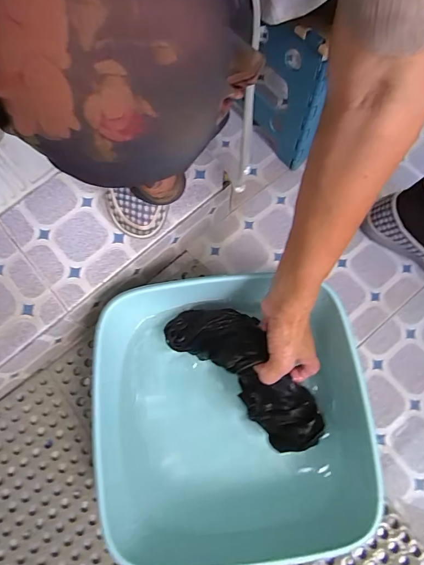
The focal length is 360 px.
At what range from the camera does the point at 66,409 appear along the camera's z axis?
1.782 feet

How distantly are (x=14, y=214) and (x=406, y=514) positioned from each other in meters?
0.697

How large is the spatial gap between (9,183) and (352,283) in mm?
558

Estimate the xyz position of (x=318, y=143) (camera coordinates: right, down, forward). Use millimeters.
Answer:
(96, -126, 329)

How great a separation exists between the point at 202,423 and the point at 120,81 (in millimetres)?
479

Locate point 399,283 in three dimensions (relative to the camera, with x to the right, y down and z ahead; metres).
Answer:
(0.307, 0.001, 0.604)

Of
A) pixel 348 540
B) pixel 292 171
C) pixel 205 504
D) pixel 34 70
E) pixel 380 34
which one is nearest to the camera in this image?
pixel 34 70

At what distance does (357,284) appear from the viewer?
606 millimetres

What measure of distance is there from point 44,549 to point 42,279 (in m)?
0.363

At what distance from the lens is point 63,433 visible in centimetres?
53.4

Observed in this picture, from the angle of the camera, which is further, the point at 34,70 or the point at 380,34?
the point at 380,34

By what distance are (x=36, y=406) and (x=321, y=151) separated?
1.696 ft

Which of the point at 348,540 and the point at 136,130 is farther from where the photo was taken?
the point at 348,540

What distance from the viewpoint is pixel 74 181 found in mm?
533

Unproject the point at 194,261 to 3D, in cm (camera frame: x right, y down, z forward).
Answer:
(-3.0, -3.6, 60.5)

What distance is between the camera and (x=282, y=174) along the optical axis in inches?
25.90

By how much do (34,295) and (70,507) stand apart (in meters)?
0.300

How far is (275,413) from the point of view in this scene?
1.478ft

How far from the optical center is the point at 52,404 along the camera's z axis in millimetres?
544

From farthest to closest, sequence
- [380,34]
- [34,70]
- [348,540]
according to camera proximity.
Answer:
[348,540] → [380,34] → [34,70]

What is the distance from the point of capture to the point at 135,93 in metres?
0.134

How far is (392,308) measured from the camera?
1.941ft

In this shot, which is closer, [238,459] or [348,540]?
[348,540]
